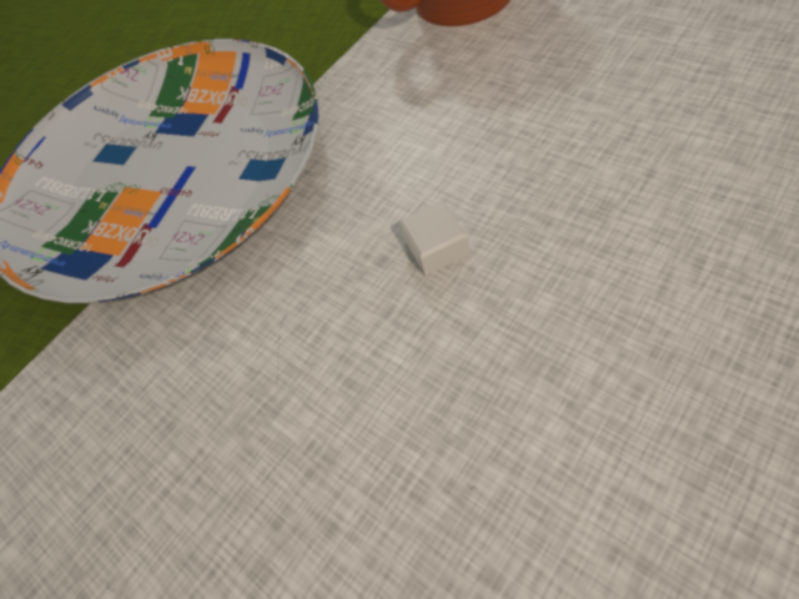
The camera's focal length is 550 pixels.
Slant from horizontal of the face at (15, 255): 31 degrees
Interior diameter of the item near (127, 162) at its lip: 21.1 cm
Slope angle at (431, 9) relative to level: 85 degrees
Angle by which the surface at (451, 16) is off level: 85 degrees
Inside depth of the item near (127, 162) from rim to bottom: 2.0 cm
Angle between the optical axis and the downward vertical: 34 degrees
